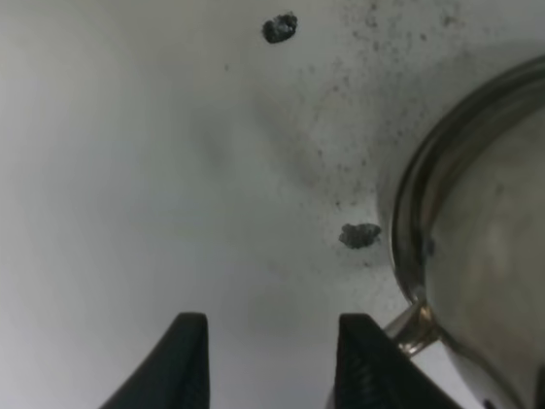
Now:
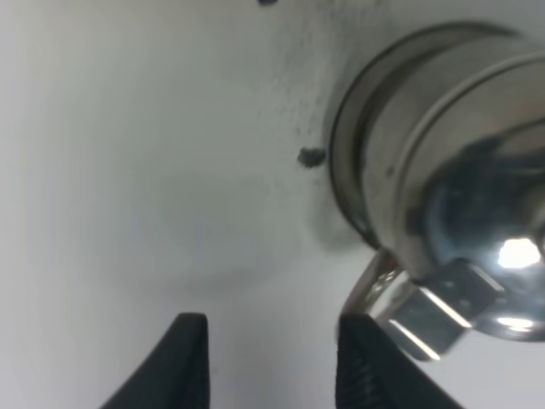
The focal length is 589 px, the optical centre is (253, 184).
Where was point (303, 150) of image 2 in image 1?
[346, 227]
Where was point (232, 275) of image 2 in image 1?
[265, 379]
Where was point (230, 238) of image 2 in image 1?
[258, 337]
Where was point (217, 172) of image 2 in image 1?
[231, 260]
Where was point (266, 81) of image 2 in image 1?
[288, 140]
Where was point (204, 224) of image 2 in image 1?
[222, 323]
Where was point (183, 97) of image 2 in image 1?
[175, 170]
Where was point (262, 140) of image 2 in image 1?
[289, 217]
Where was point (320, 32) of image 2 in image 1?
[360, 69]
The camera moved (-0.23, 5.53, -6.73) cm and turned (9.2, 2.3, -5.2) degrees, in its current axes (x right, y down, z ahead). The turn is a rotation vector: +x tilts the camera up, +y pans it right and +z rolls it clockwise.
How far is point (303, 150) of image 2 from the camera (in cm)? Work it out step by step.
In image 1: (346, 227)
Lens distortion: small
Corrected for the turn = (346, 227) rotated by (-9.2, -2.3, 5.2) degrees = (315, 331)
Parallax in y = 331 - 150 = 181 px
Pixels from centre = 331 - 184 = 147 px
Depth = (focal length · move down - pixels from centre · move ahead) / parallax = (589 · 5.53 - 147 · (-6.73)) / 181 = (3257.17 - (-989.31)) / 181 = 4246.48 / 181 = 23.5 cm
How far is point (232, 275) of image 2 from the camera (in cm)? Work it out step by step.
In image 1: (265, 379)
Lens distortion: small
Corrected for the turn = (265, 379) rotated by (-9.2, -2.3, 5.2) degrees = (218, 490)
Parallax in y = 490 - 275 = 215 px
Pixels from centre = 490 - 184 = 306 px
Depth = (focal length · move down - pixels from centre · move ahead) / parallax = (589 · 5.53 - 306 · (-6.73)) / 215 = (3257.17 - (-2059.38)) / 215 = 5316.55 / 215 = 24.7 cm
